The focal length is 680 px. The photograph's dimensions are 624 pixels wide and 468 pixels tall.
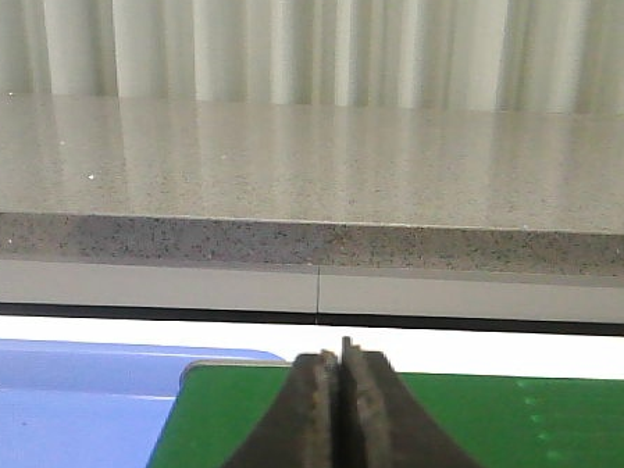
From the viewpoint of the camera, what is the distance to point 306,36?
3.600ft

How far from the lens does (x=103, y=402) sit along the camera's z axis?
18.97 inches

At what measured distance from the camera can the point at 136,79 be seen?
1147 millimetres

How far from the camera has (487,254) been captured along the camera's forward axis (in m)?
0.568

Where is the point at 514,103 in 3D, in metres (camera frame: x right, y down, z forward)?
(0.325, -0.209, 1.085)

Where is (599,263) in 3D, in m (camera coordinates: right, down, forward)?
(0.240, 0.024, 0.564)

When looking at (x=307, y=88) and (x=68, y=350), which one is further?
(x=307, y=88)

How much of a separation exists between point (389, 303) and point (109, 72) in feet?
2.500

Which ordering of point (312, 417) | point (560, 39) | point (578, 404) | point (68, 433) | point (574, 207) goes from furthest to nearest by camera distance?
point (560, 39) > point (574, 207) > point (68, 433) > point (578, 404) > point (312, 417)

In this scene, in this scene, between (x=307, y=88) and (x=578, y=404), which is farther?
(x=307, y=88)

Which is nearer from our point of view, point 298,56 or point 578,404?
point 578,404

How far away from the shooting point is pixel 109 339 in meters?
0.575

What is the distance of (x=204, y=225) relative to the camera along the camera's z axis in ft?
1.885

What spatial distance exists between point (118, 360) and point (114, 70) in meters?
0.781

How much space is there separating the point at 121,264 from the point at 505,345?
0.335 m

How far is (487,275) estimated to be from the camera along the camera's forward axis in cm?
57.8

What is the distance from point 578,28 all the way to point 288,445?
106.1 cm

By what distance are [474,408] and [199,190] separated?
37.4 cm

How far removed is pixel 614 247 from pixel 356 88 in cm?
62.5

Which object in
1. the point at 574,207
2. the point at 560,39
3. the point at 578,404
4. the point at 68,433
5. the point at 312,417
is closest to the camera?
the point at 312,417

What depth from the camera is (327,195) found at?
2.112 ft

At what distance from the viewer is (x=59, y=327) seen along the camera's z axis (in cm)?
59.5

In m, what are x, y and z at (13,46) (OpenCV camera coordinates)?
(-0.485, -0.305, 1.139)
